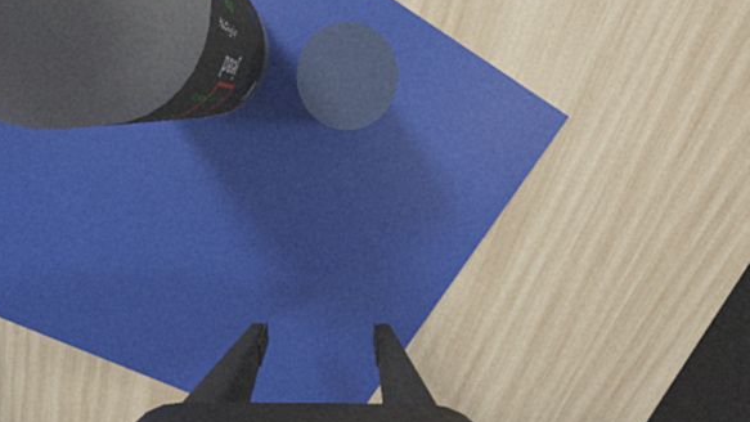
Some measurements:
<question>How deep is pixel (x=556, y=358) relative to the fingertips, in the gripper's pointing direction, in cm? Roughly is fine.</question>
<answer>6 cm</answer>
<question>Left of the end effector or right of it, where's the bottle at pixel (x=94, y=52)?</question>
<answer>Left</answer>
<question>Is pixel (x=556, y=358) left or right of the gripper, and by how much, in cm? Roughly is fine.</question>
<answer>Right: 15 cm</answer>
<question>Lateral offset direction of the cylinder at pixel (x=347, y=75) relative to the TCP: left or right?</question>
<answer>Right</answer>
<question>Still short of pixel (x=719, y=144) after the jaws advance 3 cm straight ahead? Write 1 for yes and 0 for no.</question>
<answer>1</answer>
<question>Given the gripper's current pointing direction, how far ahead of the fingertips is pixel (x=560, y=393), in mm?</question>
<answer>65 mm</answer>
